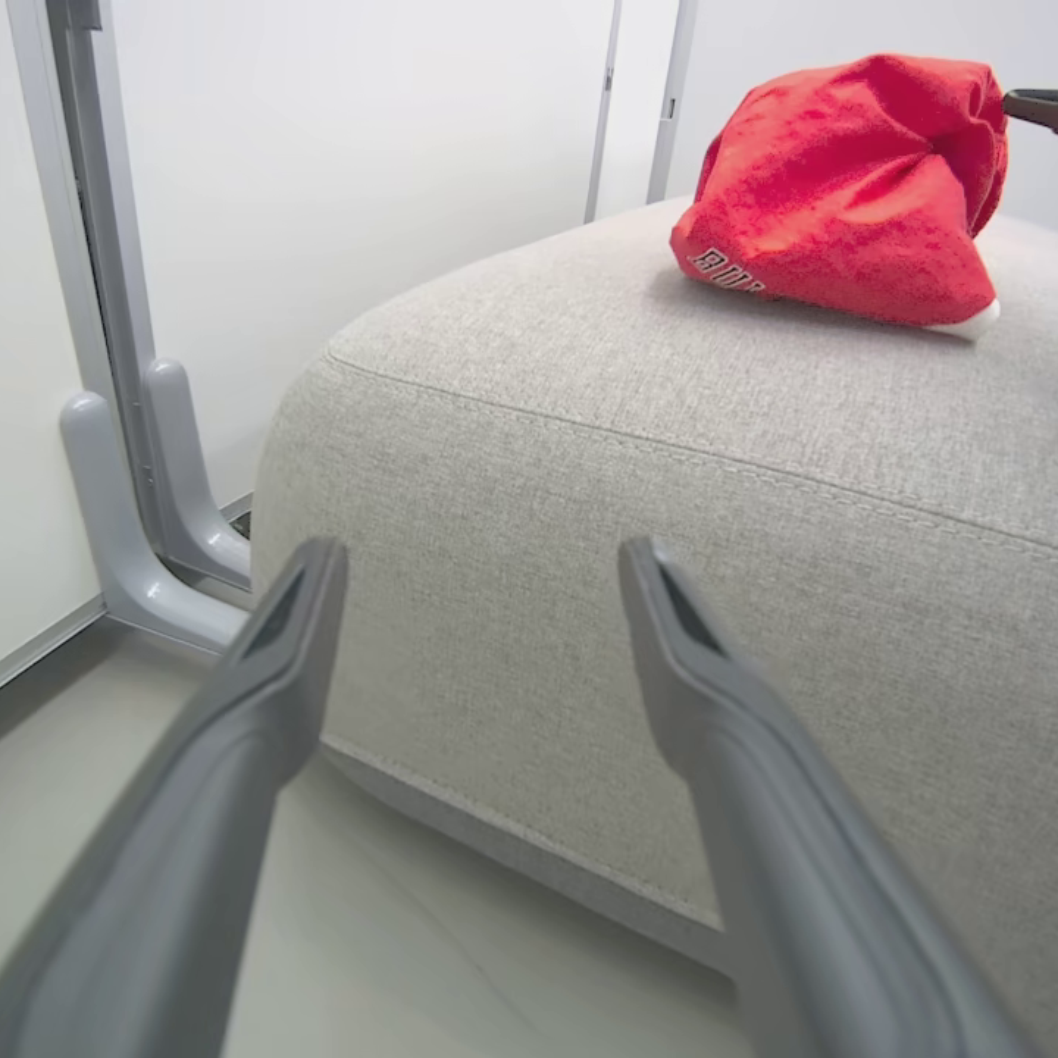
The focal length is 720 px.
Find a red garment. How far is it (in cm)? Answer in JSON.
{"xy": [850, 185], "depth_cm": 31.7}
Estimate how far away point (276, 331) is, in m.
0.695
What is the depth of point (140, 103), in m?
0.497
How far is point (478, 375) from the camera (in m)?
0.323
